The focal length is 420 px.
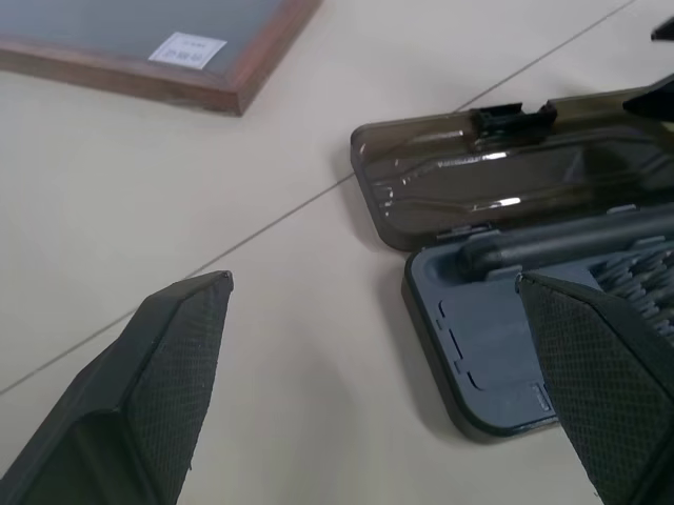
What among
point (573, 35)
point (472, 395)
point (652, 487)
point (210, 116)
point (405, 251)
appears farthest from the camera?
point (573, 35)

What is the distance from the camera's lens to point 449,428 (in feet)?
0.496

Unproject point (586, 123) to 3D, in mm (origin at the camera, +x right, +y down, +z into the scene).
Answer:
(153, -80, 252)

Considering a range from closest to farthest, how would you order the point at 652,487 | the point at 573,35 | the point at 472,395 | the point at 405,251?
the point at 652,487, the point at 472,395, the point at 405,251, the point at 573,35

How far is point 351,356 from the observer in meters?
0.168

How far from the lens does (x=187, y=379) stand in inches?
2.92

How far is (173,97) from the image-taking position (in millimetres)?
270

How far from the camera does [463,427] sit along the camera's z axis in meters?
0.148

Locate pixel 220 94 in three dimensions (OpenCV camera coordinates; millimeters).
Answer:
(-73, -101, 261)

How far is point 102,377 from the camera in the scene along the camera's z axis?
60 millimetres

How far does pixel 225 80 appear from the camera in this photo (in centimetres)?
26.8

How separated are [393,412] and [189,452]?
96 millimetres

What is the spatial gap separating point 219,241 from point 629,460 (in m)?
0.178

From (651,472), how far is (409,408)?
0.101m

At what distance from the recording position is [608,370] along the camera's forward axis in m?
0.069

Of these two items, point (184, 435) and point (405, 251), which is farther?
point (405, 251)

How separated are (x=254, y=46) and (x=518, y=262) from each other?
0.236 m

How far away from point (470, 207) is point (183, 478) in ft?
0.591

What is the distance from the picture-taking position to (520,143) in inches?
9.58

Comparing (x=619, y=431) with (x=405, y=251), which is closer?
(x=619, y=431)

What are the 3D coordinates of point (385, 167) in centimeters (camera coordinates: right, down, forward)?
(2.7, -4.7, 22.6)

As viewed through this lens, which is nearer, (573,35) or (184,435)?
(184,435)

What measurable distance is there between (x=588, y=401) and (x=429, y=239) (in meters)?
0.128
